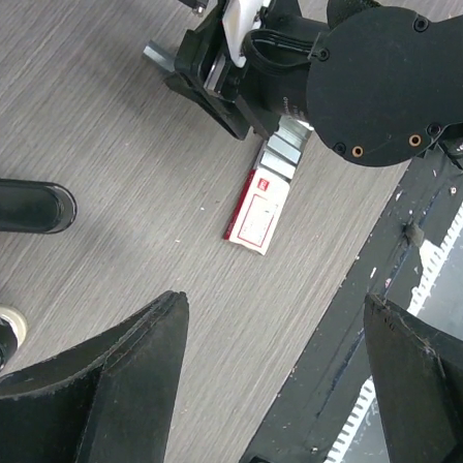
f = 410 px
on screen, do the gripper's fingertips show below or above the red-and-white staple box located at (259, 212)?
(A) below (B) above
A
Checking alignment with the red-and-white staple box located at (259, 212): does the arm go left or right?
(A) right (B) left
B
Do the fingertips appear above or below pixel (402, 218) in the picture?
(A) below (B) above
A
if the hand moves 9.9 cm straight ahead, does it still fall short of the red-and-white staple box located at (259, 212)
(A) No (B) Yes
B
